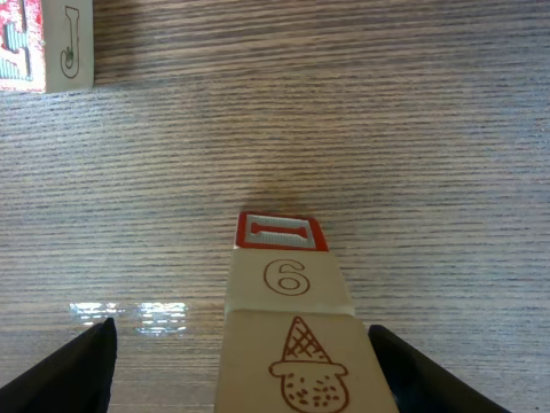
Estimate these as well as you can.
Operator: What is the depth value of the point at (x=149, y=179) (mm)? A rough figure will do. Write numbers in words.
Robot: one hundred thirty-seven millimetres
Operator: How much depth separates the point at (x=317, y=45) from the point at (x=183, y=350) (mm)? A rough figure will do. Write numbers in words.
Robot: forty-four millimetres
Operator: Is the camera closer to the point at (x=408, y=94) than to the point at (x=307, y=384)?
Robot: no
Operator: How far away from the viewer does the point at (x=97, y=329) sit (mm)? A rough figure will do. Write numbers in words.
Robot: eighty-two millimetres
